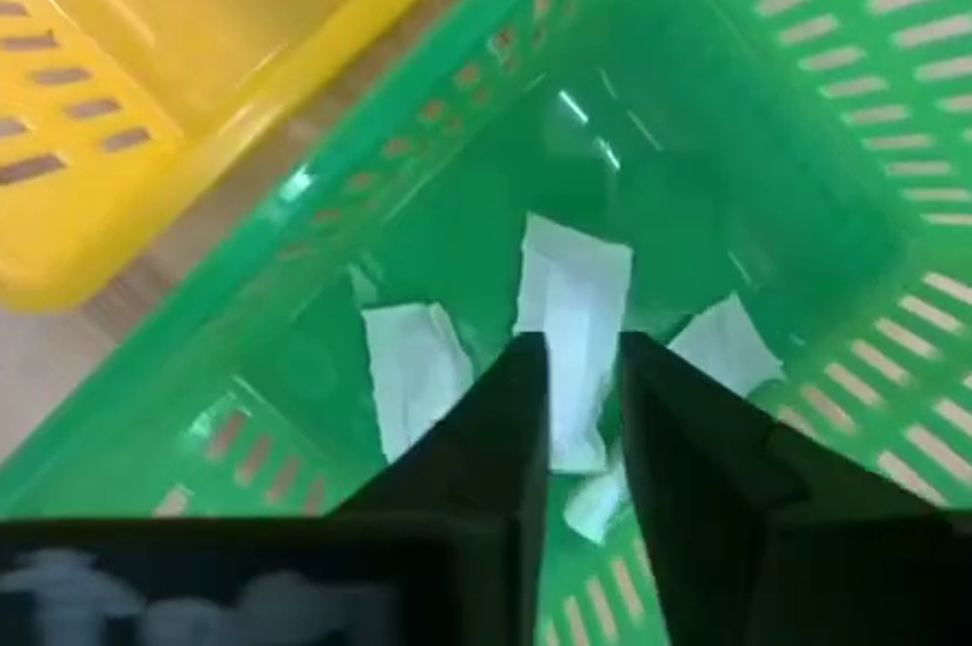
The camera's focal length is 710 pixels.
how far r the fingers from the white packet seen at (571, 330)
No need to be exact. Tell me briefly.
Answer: The distance separating the white packet seen at (571, 330) from the fingertips is 37 millimeters.
